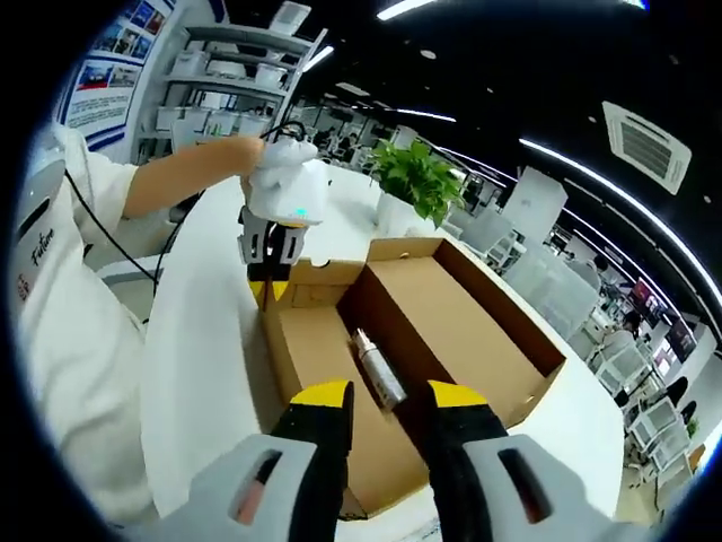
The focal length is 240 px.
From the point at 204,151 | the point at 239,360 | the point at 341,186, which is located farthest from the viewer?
the point at 341,186

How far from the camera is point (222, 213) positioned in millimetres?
475

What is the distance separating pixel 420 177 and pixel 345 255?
0.372 m

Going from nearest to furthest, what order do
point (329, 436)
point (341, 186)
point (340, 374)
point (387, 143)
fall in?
point (329, 436) < point (340, 374) < point (387, 143) < point (341, 186)

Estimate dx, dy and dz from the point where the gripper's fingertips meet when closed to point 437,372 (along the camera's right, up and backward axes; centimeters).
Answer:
(5.3, -5.4, -11.9)

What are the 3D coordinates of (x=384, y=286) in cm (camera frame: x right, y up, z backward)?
(0.6, -1.6, -33.0)

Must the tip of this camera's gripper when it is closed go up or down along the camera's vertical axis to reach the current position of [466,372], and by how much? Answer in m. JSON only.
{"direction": "down", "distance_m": 0.055}

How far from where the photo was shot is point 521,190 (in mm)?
4574

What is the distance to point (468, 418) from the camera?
71 millimetres

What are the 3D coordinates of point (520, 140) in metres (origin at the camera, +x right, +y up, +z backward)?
(2.474, 2.362, -3.164)

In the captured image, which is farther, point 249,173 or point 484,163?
point 484,163

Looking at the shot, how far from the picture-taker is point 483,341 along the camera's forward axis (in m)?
0.287

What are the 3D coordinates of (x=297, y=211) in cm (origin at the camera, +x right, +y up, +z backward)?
(-7.0, 5.3, -18.7)

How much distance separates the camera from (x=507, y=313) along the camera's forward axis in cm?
32.6

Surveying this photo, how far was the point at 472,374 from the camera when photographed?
0.240 metres

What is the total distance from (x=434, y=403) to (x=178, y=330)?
30.4 cm

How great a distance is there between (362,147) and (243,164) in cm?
541.8

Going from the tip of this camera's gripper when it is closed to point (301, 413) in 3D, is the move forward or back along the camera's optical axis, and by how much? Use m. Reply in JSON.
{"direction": "back", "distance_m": 0.058}

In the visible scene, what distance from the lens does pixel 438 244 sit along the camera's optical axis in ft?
1.417

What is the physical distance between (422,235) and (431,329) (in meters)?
0.777

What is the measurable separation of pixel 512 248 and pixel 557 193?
2.874 m

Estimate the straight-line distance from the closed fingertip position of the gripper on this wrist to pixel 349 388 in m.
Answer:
0.039

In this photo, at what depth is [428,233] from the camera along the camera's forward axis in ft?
3.565

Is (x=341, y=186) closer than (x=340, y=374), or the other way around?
(x=340, y=374)

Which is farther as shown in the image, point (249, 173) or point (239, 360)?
point (239, 360)

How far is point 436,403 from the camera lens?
0.084m

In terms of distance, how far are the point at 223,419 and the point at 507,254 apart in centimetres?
338.7
